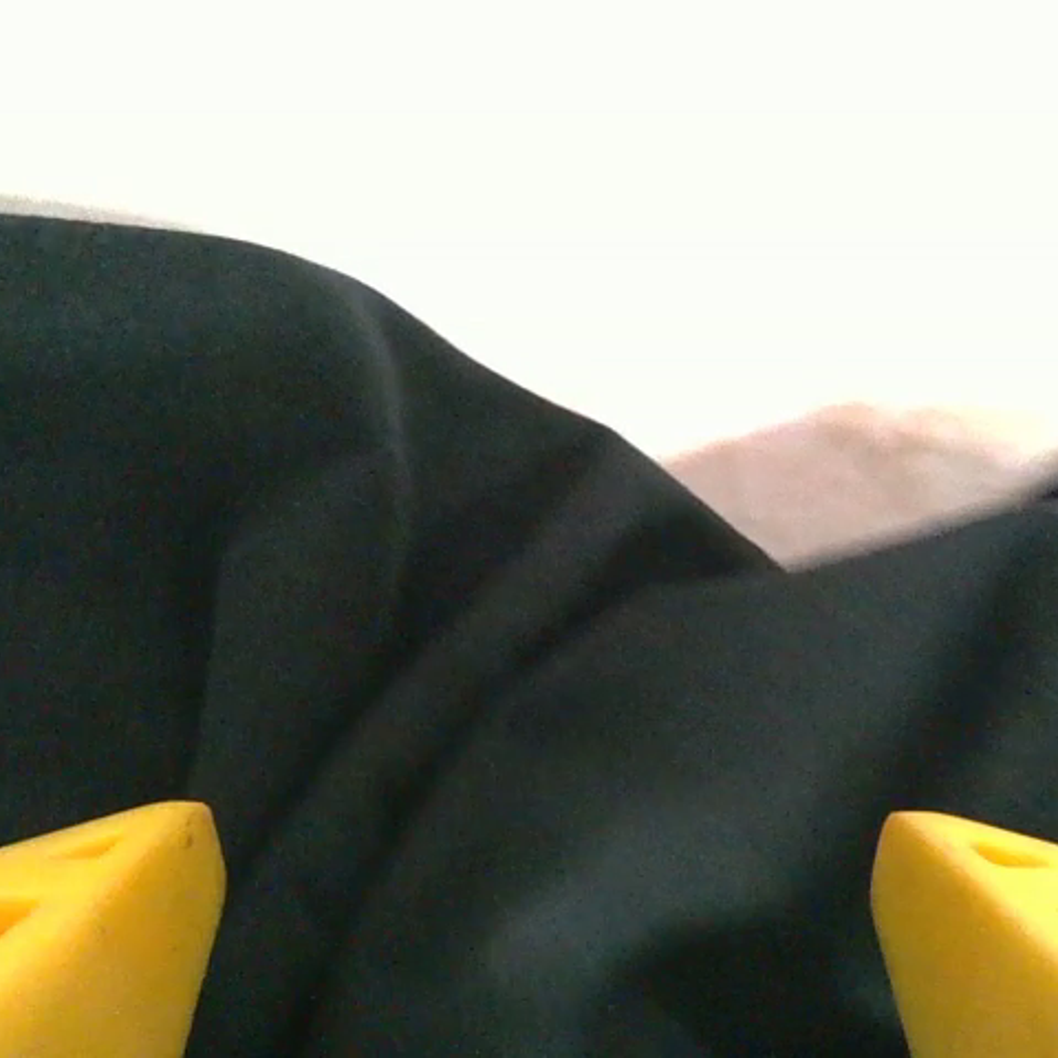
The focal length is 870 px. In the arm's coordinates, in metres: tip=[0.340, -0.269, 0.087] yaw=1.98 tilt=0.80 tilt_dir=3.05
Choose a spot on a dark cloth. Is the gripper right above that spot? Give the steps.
Dark cloth: pixel (547, 765)
Going straight down, the gripper lands at: (471, 831)
Offset right in the image ≈ 0.012 m
Offset up in the image ≈ 0.009 m
Image right, in the arm's axes = (cos(yaw), sin(yaw)) = (cos(1.98), sin(1.98)) = (-0.398, 0.917)
Image up, in the arm's axes = (-sin(yaw), cos(yaw)) = (-0.917, -0.398)
Move = offset right · image right + offset up · image up = 0.012 · (-0.398, 0.917) + 0.009 · (-0.917, -0.398) = (-0.013, 0.007) m
Target = tip + move = (0.340, -0.269) + (-0.013, 0.007) = (0.327, -0.262) m
Distance to move = √((-0.013)² + 0.007²) = 0.015 m
Lined up (within 0.02 m)? 0.015 < 0.02, so yes
